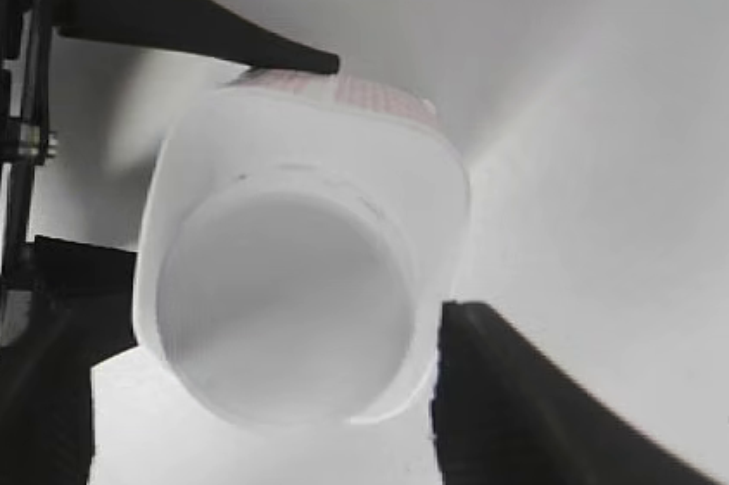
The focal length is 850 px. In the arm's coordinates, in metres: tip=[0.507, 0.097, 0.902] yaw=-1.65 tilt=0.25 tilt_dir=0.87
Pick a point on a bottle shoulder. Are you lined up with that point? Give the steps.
Bottle shoulder: at (406, 171)
Spot straight below the gripper: (268, 359)
Gap right in the image ≈ 0.018 m
Gap up in the image ≈ 0.022 m
Image right, in the arm's axes = (cos(yaw), sin(yaw)) = (cos(-1.65), sin(-1.65)) = (-0.079, -0.997)
Image up, in the arm's axes = (-sin(yaw), cos(yaw)) = (0.997, -0.079)
Move = gap right × image right + gap up × image up = 0.018 × (-0.079, -0.997) + 0.022 × (0.997, -0.079) = (0.021, -0.020) m
Target = tip + move = (0.507, 0.097) + (0.021, -0.020) = (0.528, 0.077) m
Length of the move = √(0.021² + (-0.020)²) = 0.029 m
Lined up (within 0.02 m)? 0.029 ≥ 0.02, so no
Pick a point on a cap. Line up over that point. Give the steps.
Cap: at (294, 302)
Spot straight below the gripper: (268, 359)
Gap right in the image ≈ 0.003 m
Gap up in the image ≈ 0.008 m
Image right, in the arm's axes = (cos(yaw), sin(yaw)) = (cos(-1.65), sin(-1.65)) = (-0.079, -0.997)
Image up, in the arm's axes = (-sin(yaw), cos(yaw)) = (0.997, -0.079)
Move = gap right × image right + gap up × image up = 0.003 × (-0.079, -0.997) + 0.008 × (0.997, -0.079) = (0.008, -0.004) m
Target = tip + move = (0.507, 0.097) + (0.008, -0.004) = (0.515, 0.093) m
Length of the move = √(0.008² + (-0.004)²) = 0.009 m
Lined up already (within 0.02 m)? 0.009 < 0.02, so yes
